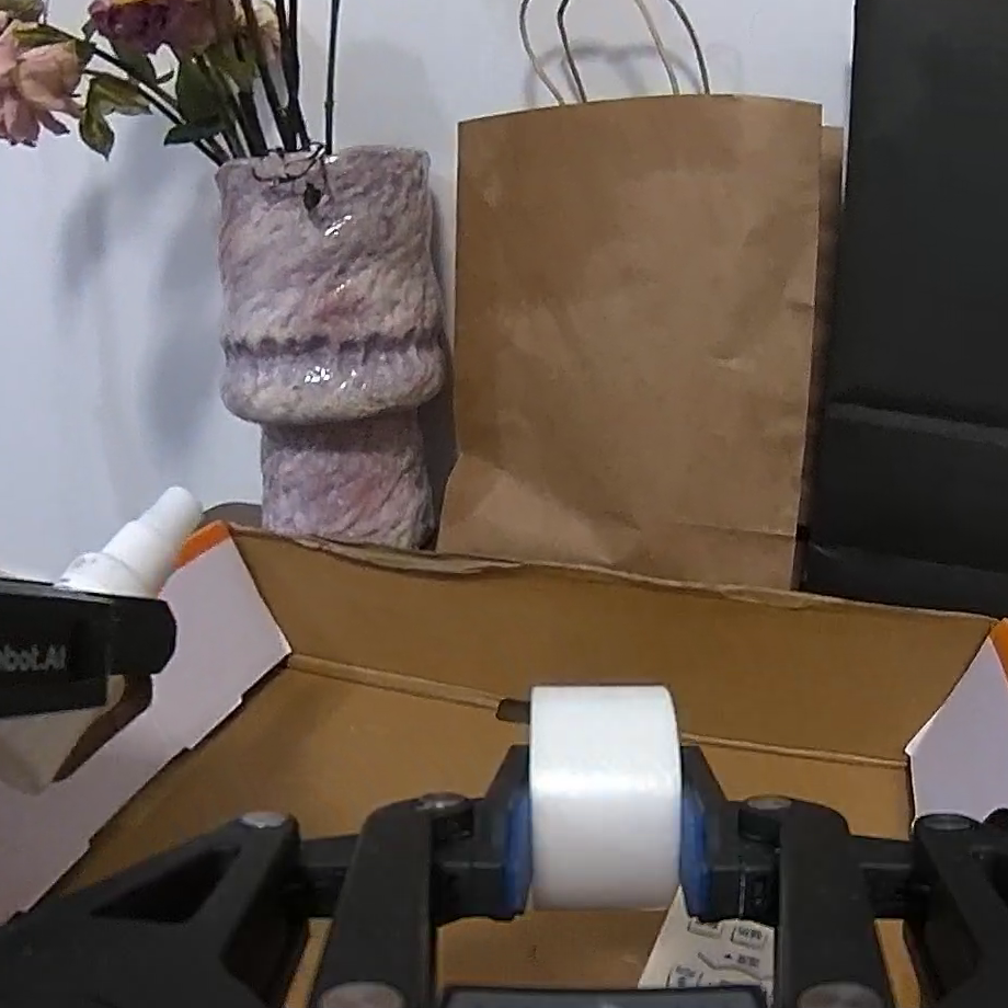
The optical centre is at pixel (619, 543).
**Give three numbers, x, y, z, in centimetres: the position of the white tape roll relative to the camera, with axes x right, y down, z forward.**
[0.0, 2.7, 12.3]

